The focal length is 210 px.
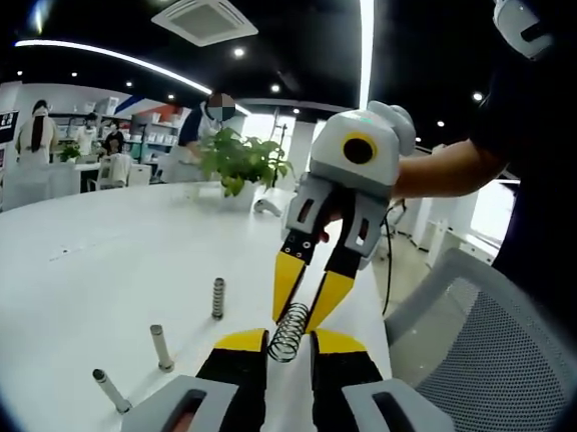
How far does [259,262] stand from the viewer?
42.4cm

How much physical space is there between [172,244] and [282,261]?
0.367 metres

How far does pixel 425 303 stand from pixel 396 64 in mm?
3307

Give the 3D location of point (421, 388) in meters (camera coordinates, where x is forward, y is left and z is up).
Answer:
(0.150, -0.160, -0.204)

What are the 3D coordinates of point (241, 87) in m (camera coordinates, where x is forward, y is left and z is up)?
(4.148, 1.077, 2.983)

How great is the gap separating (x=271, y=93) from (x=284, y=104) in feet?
1.402

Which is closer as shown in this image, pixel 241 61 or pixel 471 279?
pixel 471 279

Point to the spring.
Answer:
(287, 332)

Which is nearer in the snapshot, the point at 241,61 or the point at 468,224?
the point at 241,61

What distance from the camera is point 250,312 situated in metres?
0.264

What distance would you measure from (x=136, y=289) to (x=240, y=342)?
0.259m

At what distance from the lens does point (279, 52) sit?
2706 millimetres

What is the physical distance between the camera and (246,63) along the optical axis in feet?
10.275

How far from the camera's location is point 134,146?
2.989 m

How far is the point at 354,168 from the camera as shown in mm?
162

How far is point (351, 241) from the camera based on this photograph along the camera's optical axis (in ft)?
0.508

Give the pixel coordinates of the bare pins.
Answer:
(109, 391)

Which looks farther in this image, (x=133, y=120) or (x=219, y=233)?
(x=133, y=120)

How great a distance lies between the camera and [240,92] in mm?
4419

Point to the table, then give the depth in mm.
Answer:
(128,234), 398 mm
